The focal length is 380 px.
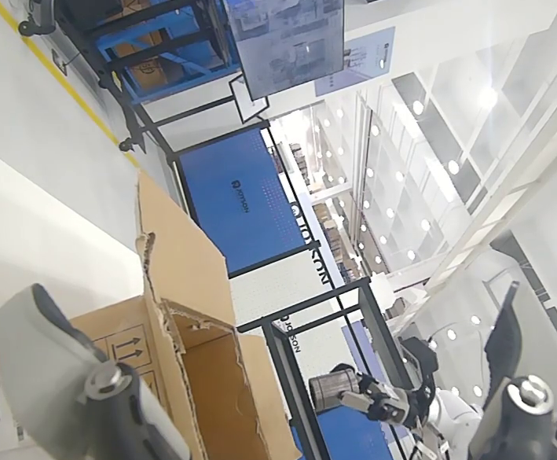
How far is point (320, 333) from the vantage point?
322.3 cm

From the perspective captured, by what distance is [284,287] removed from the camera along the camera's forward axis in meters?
3.480

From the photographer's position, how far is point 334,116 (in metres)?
5.673

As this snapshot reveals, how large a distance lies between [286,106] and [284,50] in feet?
2.759

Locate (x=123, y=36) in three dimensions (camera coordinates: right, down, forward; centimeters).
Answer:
(-110.0, -137.7, 293.7)

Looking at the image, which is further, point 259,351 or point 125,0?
point 125,0

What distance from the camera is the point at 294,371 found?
1.335 m

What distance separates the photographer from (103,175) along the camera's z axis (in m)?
2.461

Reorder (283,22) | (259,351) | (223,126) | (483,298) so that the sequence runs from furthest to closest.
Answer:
1. (483,298)
2. (223,126)
3. (283,22)
4. (259,351)

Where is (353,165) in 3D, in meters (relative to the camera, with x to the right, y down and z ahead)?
(1.180, -1.007, 5.926)

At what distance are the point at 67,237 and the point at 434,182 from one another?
228.07 inches

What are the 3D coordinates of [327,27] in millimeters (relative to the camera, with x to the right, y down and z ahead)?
(384, -1553, 3008)

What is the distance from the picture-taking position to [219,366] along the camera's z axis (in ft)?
1.858

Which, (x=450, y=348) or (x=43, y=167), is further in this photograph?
(x=450, y=348)

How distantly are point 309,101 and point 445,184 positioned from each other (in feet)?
9.124

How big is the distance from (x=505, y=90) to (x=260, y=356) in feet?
17.405

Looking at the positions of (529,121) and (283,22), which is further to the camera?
(529,121)

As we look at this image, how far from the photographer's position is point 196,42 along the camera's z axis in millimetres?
2836

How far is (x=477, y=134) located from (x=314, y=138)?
91.41 inches

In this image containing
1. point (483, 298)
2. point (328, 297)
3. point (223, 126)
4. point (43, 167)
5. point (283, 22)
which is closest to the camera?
point (328, 297)

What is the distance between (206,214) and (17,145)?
2.221 meters

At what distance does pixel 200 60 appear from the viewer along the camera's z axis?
3.178 meters

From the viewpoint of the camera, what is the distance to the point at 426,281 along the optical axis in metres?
6.200
